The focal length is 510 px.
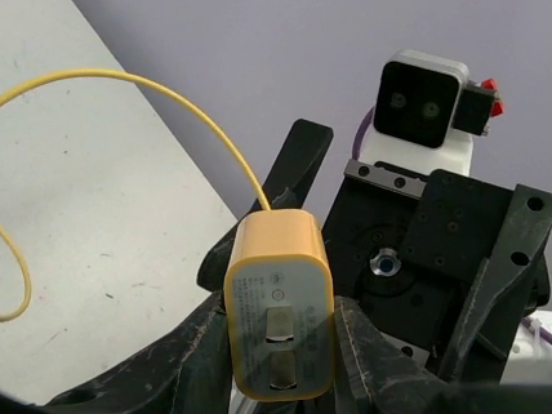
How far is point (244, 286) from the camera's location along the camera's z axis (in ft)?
0.41

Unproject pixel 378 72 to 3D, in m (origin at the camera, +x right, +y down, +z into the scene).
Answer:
(0.132, -0.171, 0.658)

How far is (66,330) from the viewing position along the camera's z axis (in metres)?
0.45

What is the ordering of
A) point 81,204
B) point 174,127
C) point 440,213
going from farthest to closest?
point 174,127 > point 81,204 > point 440,213

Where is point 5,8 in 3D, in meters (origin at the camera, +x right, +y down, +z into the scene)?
(-0.302, -0.221, 0.601)

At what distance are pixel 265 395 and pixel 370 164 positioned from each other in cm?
17.1

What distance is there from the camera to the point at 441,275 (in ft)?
0.77

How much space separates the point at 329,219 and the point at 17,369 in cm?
29.2

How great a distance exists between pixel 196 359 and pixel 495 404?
2.81 inches

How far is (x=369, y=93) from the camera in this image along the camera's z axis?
0.67 meters

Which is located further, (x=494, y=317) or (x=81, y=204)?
(x=81, y=204)

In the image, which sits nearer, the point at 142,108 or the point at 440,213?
the point at 440,213

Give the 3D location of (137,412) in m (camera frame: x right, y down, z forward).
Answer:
(-0.018, 0.027, 0.064)

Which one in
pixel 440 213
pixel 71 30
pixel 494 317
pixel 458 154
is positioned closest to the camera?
pixel 494 317

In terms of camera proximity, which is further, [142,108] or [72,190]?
[142,108]

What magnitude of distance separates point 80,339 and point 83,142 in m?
0.23

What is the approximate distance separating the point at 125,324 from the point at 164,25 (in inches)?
16.68

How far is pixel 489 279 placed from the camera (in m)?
0.19

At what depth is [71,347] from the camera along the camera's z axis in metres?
0.44

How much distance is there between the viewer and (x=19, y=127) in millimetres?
529

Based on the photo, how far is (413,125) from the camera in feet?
0.89

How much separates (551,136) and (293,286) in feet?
2.00

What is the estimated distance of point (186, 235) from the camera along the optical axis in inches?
25.15
